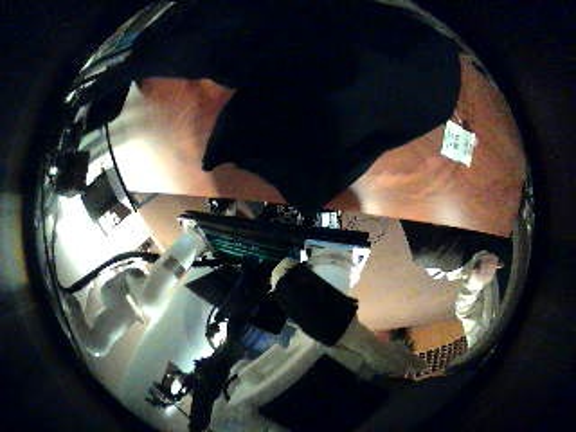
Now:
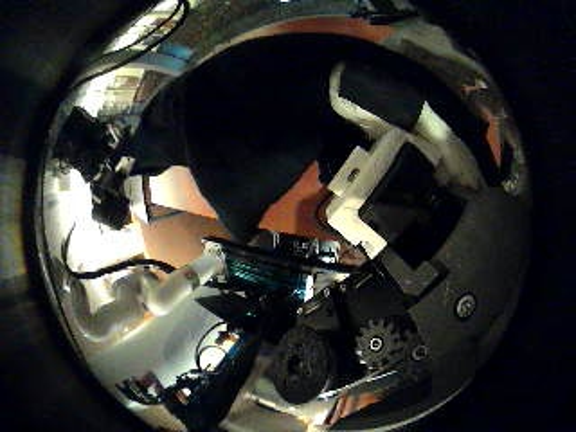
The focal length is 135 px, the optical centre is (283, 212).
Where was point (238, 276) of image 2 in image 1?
[224, 251]
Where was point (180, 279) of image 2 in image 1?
[163, 270]
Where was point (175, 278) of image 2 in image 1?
[158, 269]
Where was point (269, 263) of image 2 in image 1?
[252, 236]
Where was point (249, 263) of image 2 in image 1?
[231, 238]
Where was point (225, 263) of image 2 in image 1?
[207, 240]
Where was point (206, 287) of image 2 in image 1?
[196, 267]
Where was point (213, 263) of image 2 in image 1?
[193, 243]
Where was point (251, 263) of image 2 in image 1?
[233, 238]
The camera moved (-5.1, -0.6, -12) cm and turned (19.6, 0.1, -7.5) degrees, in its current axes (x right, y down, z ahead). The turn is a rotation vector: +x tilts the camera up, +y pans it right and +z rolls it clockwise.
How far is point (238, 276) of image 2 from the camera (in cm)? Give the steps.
In image 1: (224, 251)
Lens distortion: small
Without the rotation = (224, 251) rotated by (-19.6, -0.1, 7.5) degrees = (205, 299)
Shift in x = 205 − 238 = -33 px
Pixels from centre = 205 − 283 = -78 px
Depth = (focal length × move right − pixels from centre × move ahead) ÷ shift = (135 × (-5.1) − (-78) × (-12)) ÷ (-33) = (-688.5 − 936) ÷ (-33) = -1624.5 ÷ (-33) = 49.2 cm
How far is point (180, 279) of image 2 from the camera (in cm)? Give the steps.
In image 1: (163, 270)
Lens distortion: too large to triangulate
Estimated depth ≈ 34.8 cm
